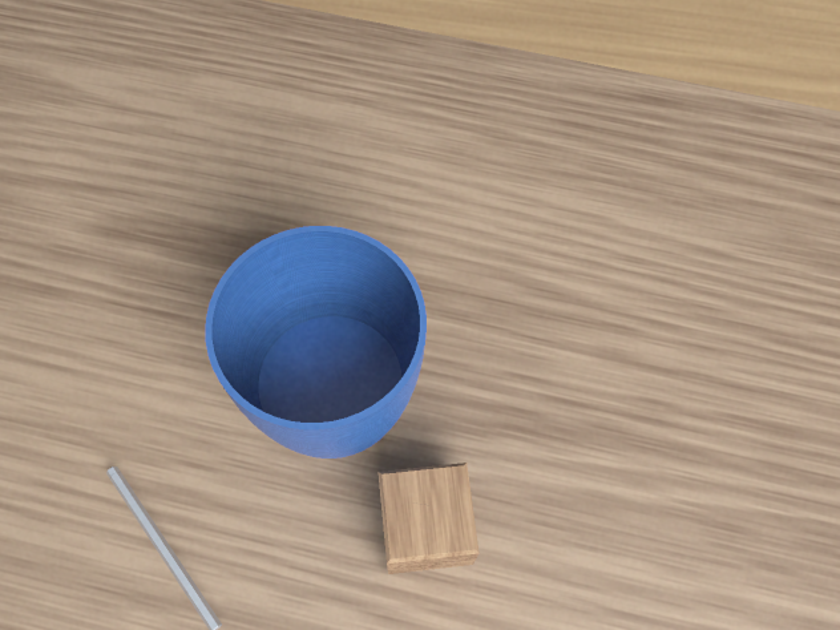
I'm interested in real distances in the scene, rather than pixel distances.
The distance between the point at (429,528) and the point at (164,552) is 0.102m.
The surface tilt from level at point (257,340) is 81 deg.
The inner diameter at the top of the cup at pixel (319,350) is 0.070m.
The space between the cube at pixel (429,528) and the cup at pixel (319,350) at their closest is 0.012m.
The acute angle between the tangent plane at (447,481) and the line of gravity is 90 deg.
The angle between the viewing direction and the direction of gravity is 23 deg.
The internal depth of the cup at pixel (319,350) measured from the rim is 0.062m.
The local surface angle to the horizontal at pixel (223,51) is 0 deg.
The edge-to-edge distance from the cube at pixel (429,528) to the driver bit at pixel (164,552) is 0.063m.
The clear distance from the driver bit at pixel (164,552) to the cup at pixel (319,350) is 0.054m.
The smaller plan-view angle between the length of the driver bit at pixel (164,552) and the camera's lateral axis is 51 deg.
